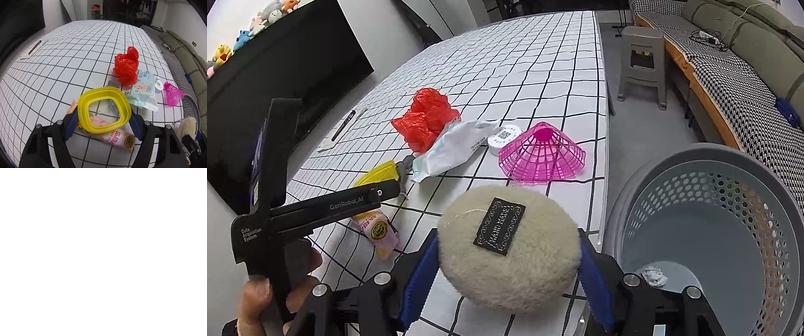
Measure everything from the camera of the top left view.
depth from camera for the pink snack wrapper at <116, 137>
=> 0.097 meters
Say the depth of the white round tub at <158, 86>.
=> 0.168 meters
How far apart are the spot at pixel <61, 55> and the white round tub at <158, 86> in real space, point to point?
=> 0.311 meters
How long would a straight line from the wet-wipe pack at <142, 92> to the red plastic bag at <126, 67> be?
=> 0.054 meters
